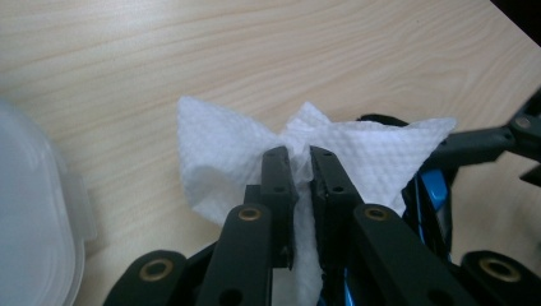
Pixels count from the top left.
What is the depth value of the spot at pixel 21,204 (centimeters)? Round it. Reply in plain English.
Somewhere near 9cm.
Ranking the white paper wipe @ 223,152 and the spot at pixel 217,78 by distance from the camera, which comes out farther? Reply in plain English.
The farther one is the spot at pixel 217,78.
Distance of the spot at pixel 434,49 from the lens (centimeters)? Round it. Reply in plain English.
About 27cm.
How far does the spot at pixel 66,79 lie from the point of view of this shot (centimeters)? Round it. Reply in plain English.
Roughly 14cm.
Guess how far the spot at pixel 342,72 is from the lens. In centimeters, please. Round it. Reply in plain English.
Looks like 21cm.
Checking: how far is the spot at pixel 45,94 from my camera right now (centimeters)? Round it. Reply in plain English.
Somewhere near 13cm.
